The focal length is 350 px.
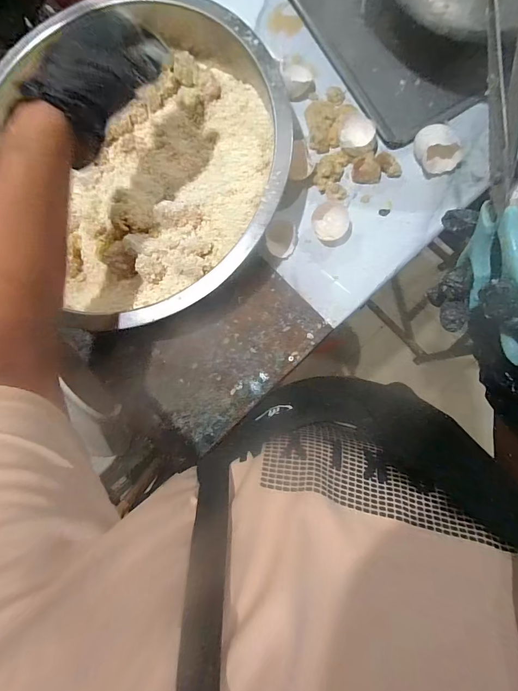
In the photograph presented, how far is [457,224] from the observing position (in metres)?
0.252

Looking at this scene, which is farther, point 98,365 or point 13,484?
point 98,365

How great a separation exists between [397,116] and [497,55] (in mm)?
234

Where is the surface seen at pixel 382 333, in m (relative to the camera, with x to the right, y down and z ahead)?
(0.438, -0.043, 1.226)

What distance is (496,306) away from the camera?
214mm

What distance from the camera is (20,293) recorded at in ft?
0.837

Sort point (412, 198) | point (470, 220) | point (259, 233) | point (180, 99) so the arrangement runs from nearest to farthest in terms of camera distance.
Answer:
point (470, 220) → point (259, 233) → point (412, 198) → point (180, 99)

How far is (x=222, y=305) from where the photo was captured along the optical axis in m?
0.421

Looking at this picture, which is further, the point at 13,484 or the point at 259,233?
the point at 259,233

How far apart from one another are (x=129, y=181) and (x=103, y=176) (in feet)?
0.142

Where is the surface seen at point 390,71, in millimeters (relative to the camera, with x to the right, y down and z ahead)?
(152, -316, 400)

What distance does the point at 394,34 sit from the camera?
406mm

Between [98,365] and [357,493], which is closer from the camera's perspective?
[357,493]

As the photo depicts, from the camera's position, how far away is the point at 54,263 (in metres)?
0.278

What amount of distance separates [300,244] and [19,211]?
0.274 meters

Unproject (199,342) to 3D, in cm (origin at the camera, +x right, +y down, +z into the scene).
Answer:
(-7.2, -0.3, 42.2)

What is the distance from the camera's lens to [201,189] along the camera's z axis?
383 mm

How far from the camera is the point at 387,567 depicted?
187 millimetres

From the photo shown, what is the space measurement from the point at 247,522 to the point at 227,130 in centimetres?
42.7

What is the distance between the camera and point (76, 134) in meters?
0.267

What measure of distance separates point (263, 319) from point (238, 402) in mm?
101

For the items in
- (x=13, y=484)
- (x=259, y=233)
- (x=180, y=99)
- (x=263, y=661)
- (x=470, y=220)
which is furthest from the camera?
(x=180, y=99)

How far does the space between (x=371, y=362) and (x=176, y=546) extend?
3.827 feet
